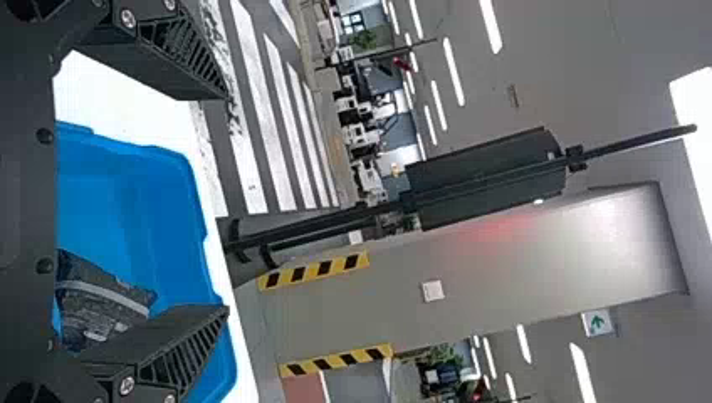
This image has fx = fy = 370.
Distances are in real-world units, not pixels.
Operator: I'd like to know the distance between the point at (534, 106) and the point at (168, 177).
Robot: approximately 4.07 m
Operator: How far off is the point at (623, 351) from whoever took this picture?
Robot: approximately 3.17 m
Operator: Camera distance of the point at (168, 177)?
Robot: approximately 0.49 m
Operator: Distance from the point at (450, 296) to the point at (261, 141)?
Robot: approximately 2.17 m
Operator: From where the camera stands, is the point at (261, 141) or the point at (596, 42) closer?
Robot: the point at (596, 42)
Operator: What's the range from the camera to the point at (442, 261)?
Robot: approximately 2.42 m
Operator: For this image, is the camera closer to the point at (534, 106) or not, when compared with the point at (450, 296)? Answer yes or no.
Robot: no
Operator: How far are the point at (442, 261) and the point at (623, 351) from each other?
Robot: approximately 2.13 m
